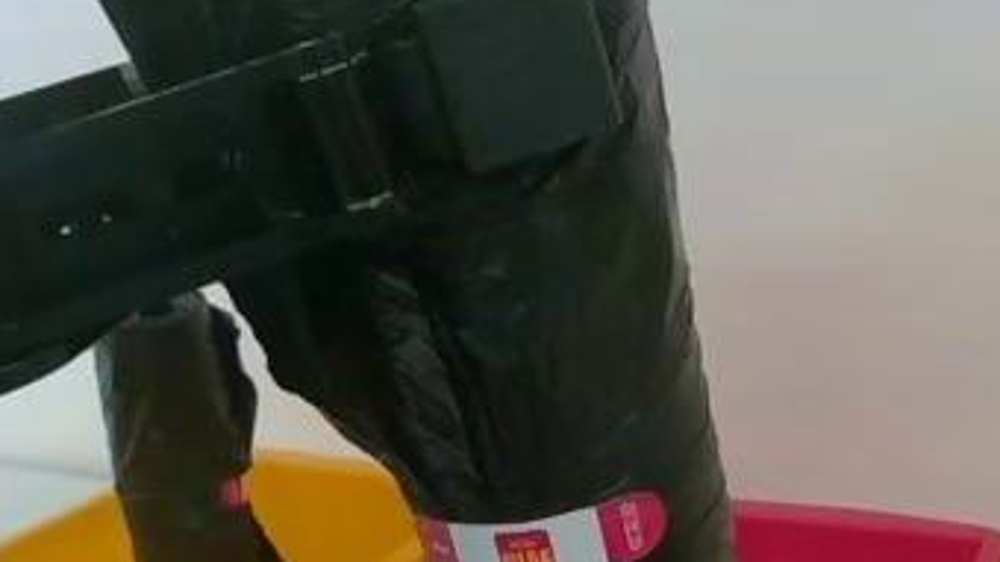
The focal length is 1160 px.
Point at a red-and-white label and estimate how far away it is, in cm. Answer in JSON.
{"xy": [580, 542], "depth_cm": 15.7}
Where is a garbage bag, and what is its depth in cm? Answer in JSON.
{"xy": [504, 351], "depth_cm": 14.3}
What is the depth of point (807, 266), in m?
0.472
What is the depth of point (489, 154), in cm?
12.3
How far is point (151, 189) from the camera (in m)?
0.114
